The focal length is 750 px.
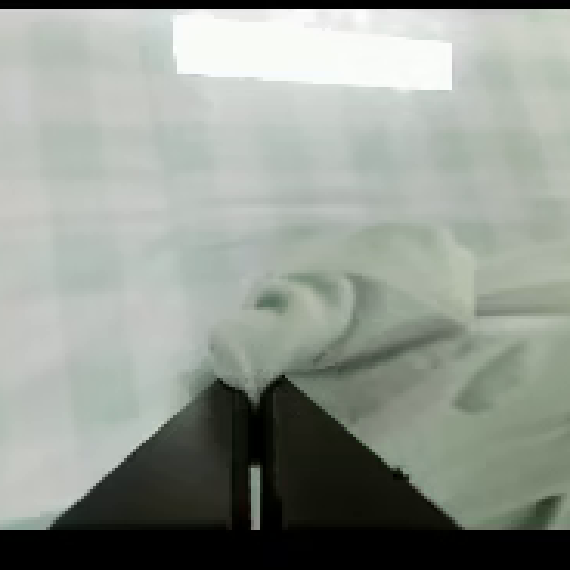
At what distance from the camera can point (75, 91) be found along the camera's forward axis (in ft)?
1.624

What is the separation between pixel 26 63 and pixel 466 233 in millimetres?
350

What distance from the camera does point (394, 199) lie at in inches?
22.77

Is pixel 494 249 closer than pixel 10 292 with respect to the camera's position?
No

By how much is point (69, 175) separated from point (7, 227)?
0.054 m

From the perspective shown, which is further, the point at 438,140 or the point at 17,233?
the point at 438,140

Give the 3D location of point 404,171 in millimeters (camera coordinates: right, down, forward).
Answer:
(94, -90, 593)

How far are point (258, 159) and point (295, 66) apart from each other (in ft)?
0.317

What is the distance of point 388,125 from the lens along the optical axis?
60.3cm

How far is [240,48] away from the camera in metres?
0.566

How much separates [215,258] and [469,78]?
1.028ft

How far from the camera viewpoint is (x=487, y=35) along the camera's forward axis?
2.267ft

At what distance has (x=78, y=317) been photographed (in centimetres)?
44.2

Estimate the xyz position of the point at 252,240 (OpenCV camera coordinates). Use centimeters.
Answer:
(-2.2, -3.1, 51.3)

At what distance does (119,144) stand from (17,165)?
0.228ft

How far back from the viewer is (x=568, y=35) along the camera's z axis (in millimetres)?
740

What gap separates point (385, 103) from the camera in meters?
0.610

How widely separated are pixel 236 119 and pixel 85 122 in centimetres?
11.2

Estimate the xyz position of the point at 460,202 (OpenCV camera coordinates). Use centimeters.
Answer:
(14.1, -6.6, 60.5)

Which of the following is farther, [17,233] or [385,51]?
[385,51]

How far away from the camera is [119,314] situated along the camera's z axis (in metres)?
0.454
